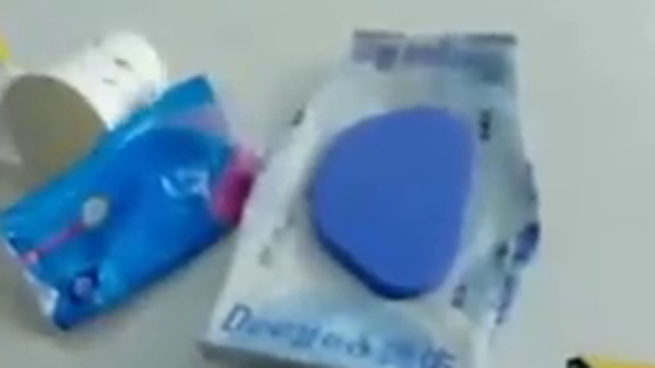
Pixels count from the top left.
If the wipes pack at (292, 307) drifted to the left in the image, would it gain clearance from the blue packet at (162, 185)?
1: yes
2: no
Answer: 2: no
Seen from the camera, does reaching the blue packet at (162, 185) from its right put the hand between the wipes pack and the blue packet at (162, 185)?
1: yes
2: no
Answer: 1: yes
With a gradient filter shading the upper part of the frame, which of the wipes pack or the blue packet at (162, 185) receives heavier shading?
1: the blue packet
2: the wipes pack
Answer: 1: the blue packet
